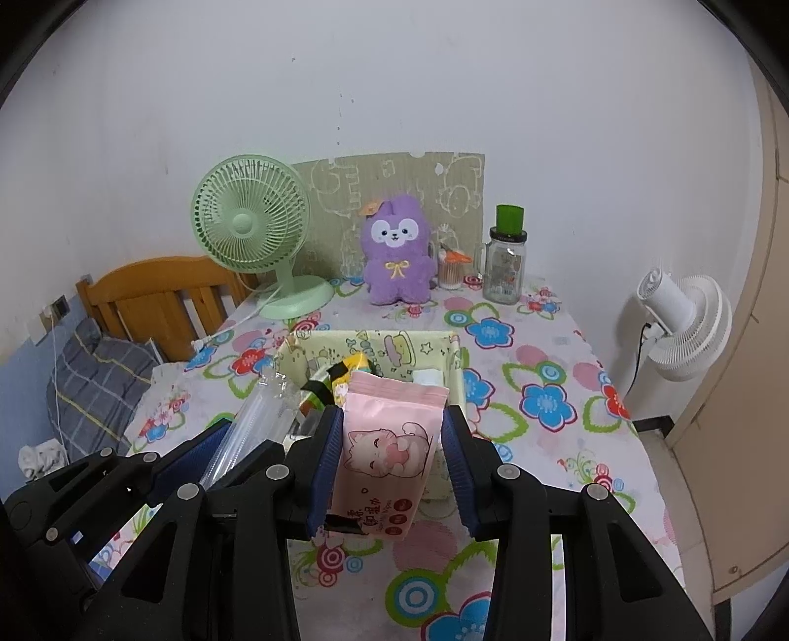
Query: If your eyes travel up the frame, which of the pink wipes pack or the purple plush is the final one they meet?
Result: The purple plush
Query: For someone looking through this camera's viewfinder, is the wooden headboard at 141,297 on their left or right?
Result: Left
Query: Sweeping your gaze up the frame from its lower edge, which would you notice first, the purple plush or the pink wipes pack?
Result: The pink wipes pack
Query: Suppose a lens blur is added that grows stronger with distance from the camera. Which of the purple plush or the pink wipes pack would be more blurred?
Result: The purple plush
